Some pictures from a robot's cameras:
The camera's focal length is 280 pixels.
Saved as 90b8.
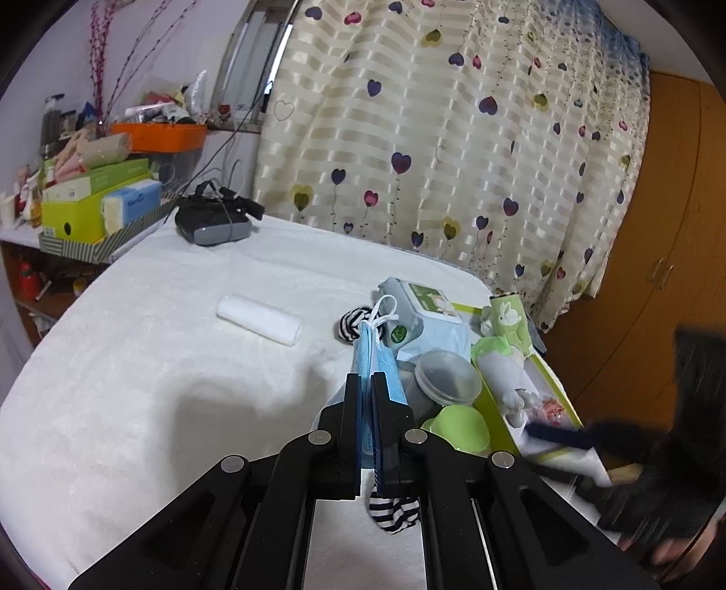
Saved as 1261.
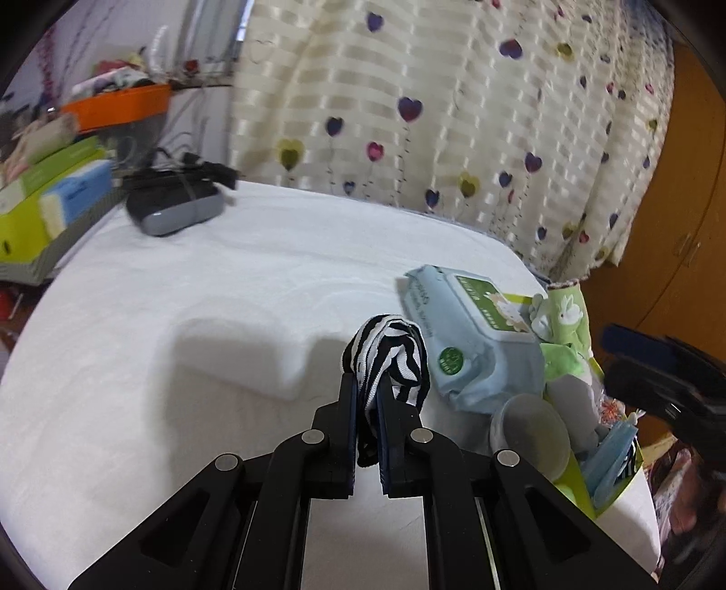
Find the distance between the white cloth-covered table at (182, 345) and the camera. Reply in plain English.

7.5 inches or so.

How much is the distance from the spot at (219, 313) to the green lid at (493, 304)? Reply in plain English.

Just about 9.5 inches.

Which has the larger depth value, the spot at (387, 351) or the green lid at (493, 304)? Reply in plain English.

I think the green lid at (493, 304).

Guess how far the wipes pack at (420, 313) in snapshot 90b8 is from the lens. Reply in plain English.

Looks like 12.3 inches.

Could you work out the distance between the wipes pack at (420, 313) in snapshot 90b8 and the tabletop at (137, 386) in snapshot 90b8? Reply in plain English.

Approximately 12.2 inches.

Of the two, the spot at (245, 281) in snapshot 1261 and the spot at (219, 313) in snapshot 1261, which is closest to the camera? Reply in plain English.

The spot at (219, 313) in snapshot 1261 is nearer.

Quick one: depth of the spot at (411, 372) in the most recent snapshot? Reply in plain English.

Depth: 5.1 inches.

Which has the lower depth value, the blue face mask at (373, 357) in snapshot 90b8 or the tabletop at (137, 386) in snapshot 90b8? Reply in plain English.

The blue face mask is the nearer one.

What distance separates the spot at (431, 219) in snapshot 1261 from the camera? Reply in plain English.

It's 20.0 inches away.

